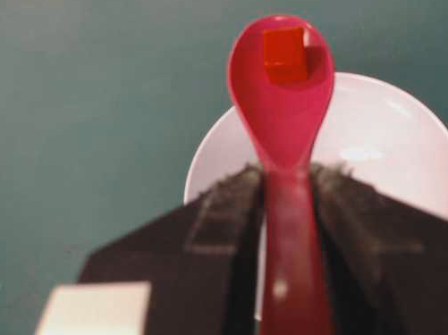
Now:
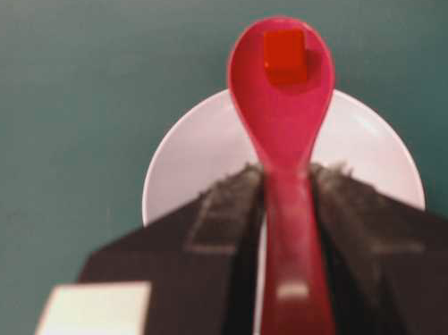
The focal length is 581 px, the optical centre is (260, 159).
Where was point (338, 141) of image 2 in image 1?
[371, 125]
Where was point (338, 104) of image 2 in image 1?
[363, 88]
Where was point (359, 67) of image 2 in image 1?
[383, 47]
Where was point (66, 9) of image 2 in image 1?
[92, 46]
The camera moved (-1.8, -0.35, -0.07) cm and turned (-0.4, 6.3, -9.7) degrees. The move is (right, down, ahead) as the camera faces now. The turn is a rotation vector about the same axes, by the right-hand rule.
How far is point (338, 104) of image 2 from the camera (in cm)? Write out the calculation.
Same point in image 1: (363, 88)
Lens distortion: small
With the camera's turn undone = (363, 88) rotated by (0.4, -6.3, 9.7) degrees = (309, 98)
Shift in x = 309 - 338 = -29 px
Pixels from centre = 309 - 260 = 49 px
Depth = (focal length * move right - pixels from centre * move ahead) / shift = (581 * (-1.8) - 49 * (-0.07)) / (-29) = (-1045.8 - (-3.43)) / (-29) = -1042.37 / (-29) = 35.9 cm
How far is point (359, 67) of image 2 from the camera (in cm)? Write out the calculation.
Same point in image 1: (383, 47)
Lens distortion: small
With the camera's turn undone = (383, 47) rotated by (0.4, -6.3, 9.7) degrees = (335, 62)
Shift in x = 335 - 359 = -24 px
Pixels from centre = 335 - 260 = 75 px
Depth = (focal length * move right - pixels from centre * move ahead) / shift = (581 * (-1.8) - 75 * (-0.07)) / (-24) = (-1045.8 - (-5.25)) / (-24) = -1040.55 / (-24) = 43.4 cm
